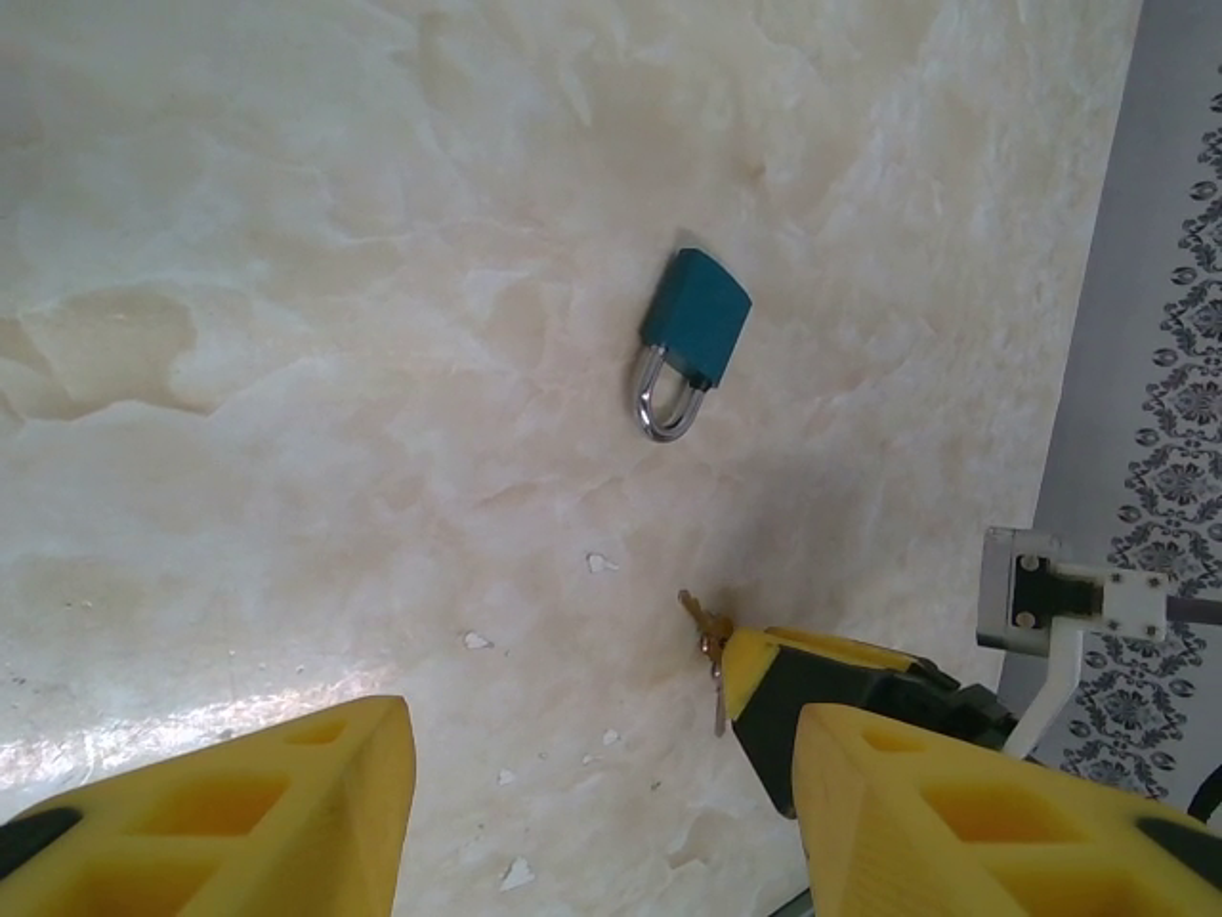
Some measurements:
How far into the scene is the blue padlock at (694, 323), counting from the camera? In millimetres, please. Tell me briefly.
From the viewpoint of this photo, the blue padlock at (694, 323) is 253mm away.
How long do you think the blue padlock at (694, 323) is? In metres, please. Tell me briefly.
Judging from the image, the blue padlock at (694, 323) is about 0.06m long.
